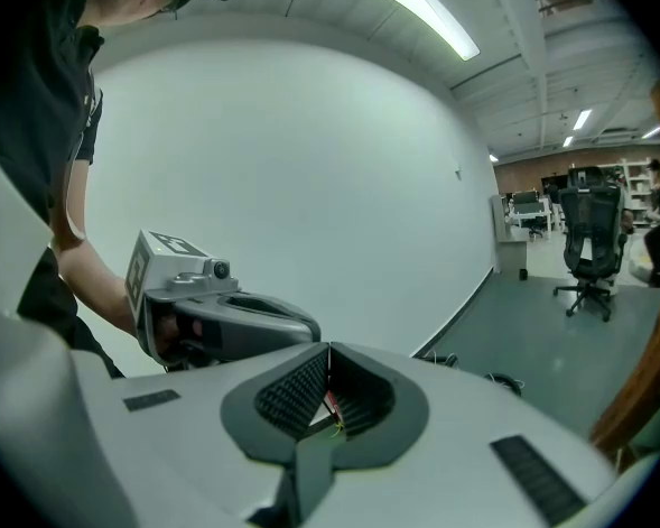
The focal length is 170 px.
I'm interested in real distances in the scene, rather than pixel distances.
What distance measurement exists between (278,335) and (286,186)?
0.62 meters

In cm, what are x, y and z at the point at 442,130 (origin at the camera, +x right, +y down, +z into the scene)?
(101.2, -119.1, 109.9)

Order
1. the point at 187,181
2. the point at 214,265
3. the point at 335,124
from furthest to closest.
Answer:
the point at 335,124
the point at 187,181
the point at 214,265

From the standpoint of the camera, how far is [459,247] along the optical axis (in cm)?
122.7

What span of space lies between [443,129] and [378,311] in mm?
1690

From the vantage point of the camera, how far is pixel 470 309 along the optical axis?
1.36m

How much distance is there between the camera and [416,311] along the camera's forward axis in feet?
3.23

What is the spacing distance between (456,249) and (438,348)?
2.627 ft

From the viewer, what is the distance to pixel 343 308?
0.74 m

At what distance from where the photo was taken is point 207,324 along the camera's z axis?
8.8 centimetres

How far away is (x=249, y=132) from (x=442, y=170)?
1329 mm

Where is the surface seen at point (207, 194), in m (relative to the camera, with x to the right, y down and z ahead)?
(-0.416, -0.235, 0.471)

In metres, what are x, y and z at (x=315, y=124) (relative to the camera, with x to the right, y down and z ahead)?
(-0.063, -0.616, 0.614)

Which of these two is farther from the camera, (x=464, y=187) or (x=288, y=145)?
(x=464, y=187)

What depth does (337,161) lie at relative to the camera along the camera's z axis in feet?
2.22

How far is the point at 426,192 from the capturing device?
0.97 meters

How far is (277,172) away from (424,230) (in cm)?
89.9

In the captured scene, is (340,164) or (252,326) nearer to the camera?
(252,326)

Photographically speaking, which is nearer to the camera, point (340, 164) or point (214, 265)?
point (214, 265)

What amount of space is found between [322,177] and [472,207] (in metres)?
1.65

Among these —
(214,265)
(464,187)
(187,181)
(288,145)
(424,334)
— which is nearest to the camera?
(214,265)

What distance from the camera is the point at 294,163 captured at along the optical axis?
0.59 meters

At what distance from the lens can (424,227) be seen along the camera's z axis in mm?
969
